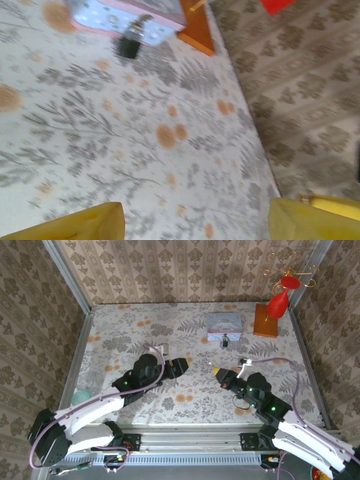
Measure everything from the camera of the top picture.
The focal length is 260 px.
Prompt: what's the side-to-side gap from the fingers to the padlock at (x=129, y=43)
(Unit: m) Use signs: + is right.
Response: -0.098

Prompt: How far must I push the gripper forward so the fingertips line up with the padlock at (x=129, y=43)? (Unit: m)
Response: 0.338

